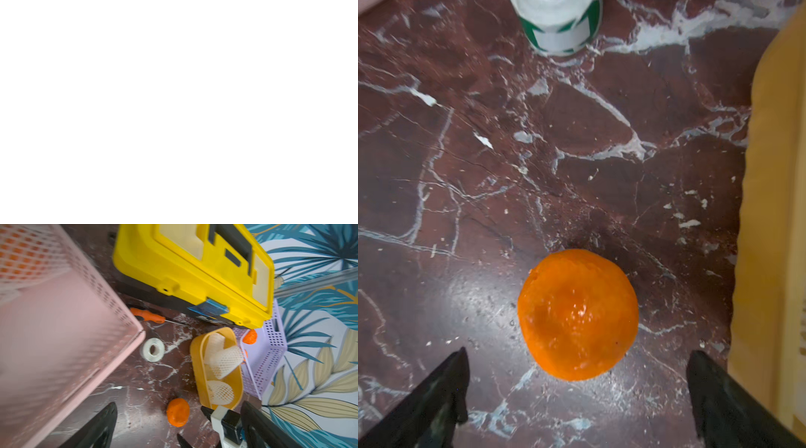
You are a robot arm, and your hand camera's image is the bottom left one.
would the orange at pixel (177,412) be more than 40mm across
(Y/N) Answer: Y
